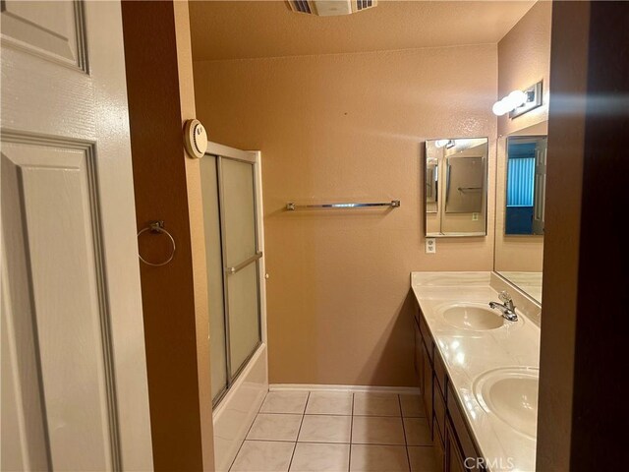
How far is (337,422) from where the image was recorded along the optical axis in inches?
104

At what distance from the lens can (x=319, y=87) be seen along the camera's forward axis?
275 centimetres

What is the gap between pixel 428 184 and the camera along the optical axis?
8.94 ft

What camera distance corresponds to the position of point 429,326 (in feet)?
6.71

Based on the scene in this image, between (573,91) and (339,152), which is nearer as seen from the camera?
(573,91)

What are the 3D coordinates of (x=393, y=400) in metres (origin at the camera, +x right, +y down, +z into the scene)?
(0.58, 1.20, 2.87)

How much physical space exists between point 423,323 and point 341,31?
1797mm

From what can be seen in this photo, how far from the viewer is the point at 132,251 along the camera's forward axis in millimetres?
775

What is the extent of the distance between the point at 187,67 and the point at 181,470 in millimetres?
1728

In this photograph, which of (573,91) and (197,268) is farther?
(197,268)

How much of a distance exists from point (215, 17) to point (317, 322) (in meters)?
2.09

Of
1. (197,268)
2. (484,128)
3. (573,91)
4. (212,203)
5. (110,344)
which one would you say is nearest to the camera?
(573,91)

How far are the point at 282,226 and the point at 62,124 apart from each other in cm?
232

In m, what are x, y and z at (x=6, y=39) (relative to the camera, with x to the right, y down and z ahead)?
(-0.39, -0.25, 0.50)

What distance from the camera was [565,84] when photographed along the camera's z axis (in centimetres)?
52

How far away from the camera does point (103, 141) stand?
69 centimetres

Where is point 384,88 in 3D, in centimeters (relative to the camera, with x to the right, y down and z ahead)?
(48, -101, 271)

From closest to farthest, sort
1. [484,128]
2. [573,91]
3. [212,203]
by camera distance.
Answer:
1. [573,91]
2. [212,203]
3. [484,128]

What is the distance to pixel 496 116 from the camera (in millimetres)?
2611

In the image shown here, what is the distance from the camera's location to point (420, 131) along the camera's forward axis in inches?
107

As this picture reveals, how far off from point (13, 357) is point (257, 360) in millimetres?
2402

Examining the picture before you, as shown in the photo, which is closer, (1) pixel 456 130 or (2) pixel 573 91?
(2) pixel 573 91

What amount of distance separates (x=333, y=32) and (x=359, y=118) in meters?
0.59
